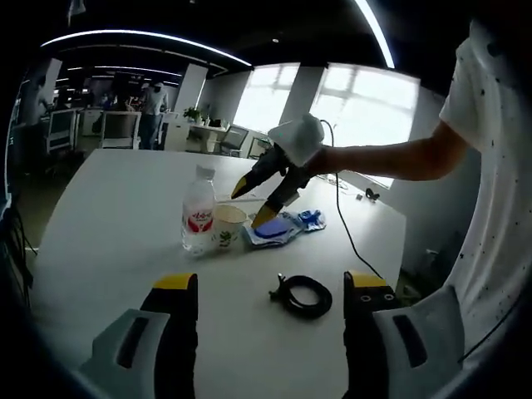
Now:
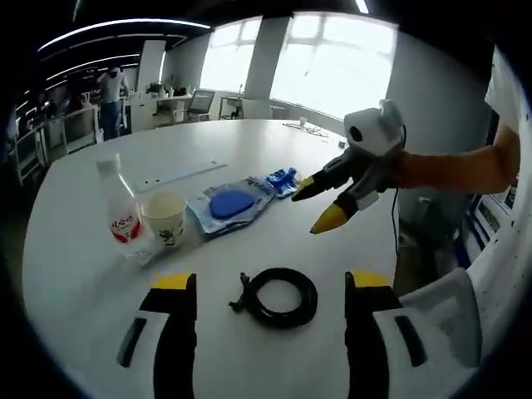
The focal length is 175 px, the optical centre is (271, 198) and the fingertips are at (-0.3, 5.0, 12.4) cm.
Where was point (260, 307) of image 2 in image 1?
[291, 298]
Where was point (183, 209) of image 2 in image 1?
[243, 220]
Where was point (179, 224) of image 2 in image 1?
[237, 232]
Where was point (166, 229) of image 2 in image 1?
[228, 232]
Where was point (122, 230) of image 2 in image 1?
[199, 222]
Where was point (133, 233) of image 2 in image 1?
[205, 227]
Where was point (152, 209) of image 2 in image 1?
[218, 215]
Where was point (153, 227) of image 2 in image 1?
[216, 228]
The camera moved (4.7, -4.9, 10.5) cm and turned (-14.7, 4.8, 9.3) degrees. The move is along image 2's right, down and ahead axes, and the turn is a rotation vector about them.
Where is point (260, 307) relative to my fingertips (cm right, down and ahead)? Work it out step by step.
Same point in image 1: (291, 298)
Lens distortion: large, but it has little effect on this depth
Corrected for the turn = (291, 298) rotated by (14.7, -4.8, -9.3) degrees = (286, 242)
Disparity in y = 242 − 307 = -65 px
Pixels from centre = 242 − 198 = 44 px
Depth = (focal length × move down − pixels from centre × move ahead) ÷ disparity = (175 × (-4.9) − 44 × 10.5) ÷ (-65) = (-857.5 − 462) ÷ (-65) = -1319.5 ÷ (-65) = 20.3 cm
Right of the camera ≈ -1.4 cm
Down from the camera ≈ 14.7 cm
Offset = (right, down, depth) − fingertips = (-1.4, 14.7, 20.3) − (-0.3, 5.0, 12.4) = (-1.1, 9.7, 7.9) cm
Would the fingertips close on that exact spot? no
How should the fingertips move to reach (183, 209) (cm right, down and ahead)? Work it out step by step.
Same point in image 1: (243, 220)
Lens distortion: too large to triangulate
Depth ≈ 22.8 cm
Right of the camera ≈ -12.6 cm
Down from the camera ≈ 1.5 cm
Offset = (right, down, depth) − fingertips = (-12.6, 1.5, 22.8) − (-0.3, 5.0, 12.4) = (-12.3, -3.5, 10.4) cm
Would the fingertips close on that exact spot? no
